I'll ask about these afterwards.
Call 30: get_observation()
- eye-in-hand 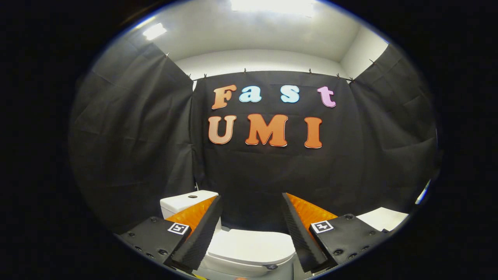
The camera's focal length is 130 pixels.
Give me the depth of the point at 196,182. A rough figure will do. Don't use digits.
one hundred twenty-seven centimetres

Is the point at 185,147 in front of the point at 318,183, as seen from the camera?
no

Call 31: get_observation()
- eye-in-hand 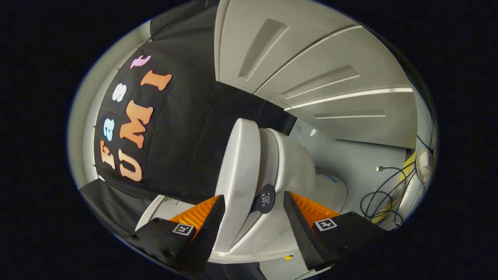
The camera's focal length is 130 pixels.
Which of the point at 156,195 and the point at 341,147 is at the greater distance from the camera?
the point at 156,195

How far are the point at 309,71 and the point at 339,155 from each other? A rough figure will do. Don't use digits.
thirty-seven centimetres

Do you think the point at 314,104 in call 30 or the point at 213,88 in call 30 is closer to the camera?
the point at 314,104 in call 30

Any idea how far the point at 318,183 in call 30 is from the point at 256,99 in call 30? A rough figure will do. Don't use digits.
one hundred eleven centimetres

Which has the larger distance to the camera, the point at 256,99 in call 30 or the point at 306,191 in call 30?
the point at 256,99 in call 30

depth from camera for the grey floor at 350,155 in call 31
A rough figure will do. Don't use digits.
thirty-four centimetres

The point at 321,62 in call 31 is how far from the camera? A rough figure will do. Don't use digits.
twelve centimetres

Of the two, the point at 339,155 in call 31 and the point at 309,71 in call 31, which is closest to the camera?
the point at 309,71 in call 31

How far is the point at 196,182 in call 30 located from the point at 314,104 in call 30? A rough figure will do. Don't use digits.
one hundred fifty-seven centimetres

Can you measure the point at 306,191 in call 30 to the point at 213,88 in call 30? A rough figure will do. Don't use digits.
one hundred sixty-six centimetres

